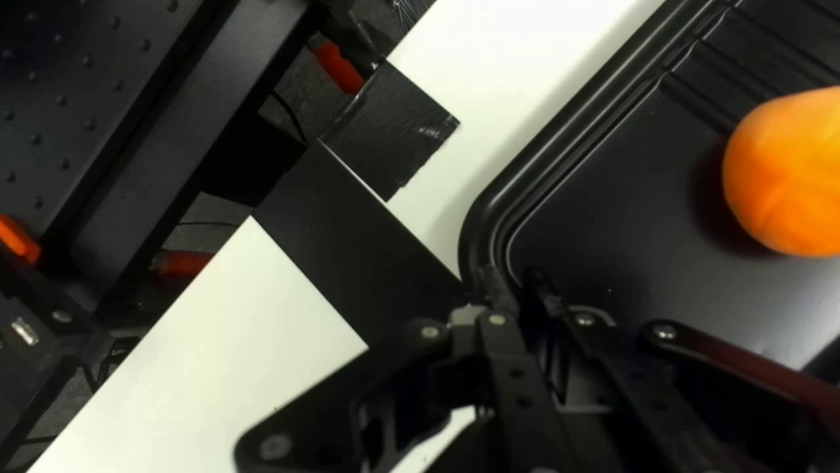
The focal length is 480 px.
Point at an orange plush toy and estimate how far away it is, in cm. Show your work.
Location: (791, 175)
Opposite edges: (780, 97), (780, 253)
Apparent span = 253 − 97 = 156 px
Real span ≈ 5.4 cm
Depth = focal length × real span ÷ apparent span = 480 × 5.4 ÷ 156 = 16.6 cm
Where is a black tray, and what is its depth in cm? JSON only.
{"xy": [590, 217], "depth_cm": 19.8}
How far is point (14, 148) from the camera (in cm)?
26.7
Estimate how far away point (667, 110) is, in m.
0.195
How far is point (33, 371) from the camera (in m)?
0.209
